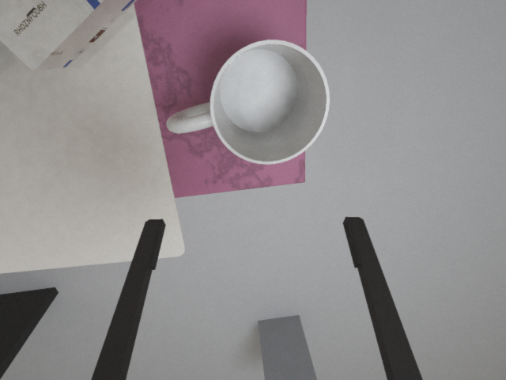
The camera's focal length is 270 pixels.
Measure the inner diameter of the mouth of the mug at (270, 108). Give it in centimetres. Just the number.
7
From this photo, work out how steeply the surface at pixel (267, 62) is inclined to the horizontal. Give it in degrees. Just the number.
0
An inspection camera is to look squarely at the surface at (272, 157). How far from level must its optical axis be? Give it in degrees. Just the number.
3
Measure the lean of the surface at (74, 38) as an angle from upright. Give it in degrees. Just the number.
0
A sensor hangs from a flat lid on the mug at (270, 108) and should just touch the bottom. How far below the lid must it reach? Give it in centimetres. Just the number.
6
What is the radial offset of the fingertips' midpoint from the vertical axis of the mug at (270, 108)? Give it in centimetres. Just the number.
4
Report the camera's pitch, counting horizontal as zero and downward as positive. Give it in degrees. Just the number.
61
